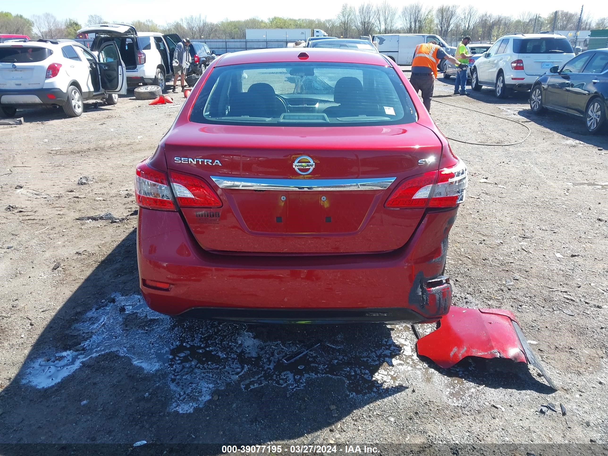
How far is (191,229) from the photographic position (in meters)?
2.41

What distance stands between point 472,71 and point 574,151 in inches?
392

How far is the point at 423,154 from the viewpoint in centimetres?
236

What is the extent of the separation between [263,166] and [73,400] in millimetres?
1618

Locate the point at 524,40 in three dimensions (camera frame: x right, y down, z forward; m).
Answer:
(6.38, -5.44, 13.74)

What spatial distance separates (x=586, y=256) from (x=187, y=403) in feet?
12.2

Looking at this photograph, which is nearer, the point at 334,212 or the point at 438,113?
the point at 334,212

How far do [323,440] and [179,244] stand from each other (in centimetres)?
120

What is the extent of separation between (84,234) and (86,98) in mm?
9000

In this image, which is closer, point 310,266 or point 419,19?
point 310,266

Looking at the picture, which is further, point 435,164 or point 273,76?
point 273,76

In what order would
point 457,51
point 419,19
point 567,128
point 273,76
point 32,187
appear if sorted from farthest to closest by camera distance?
point 419,19, point 457,51, point 567,128, point 32,187, point 273,76

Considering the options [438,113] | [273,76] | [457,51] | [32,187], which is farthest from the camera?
[457,51]

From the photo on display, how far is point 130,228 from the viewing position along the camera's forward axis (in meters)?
4.82

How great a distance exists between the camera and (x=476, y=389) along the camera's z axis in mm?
2619

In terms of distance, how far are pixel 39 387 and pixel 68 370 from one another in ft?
0.56

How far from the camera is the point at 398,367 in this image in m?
2.81

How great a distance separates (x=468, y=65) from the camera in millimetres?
18500

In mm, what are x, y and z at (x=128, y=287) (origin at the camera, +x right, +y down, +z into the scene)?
(-1357, 458, 3674)

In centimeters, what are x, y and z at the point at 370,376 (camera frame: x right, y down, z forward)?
(38, 86, 273)

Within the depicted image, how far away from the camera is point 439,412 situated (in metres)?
2.46

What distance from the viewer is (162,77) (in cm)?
1700

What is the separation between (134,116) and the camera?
11930 millimetres
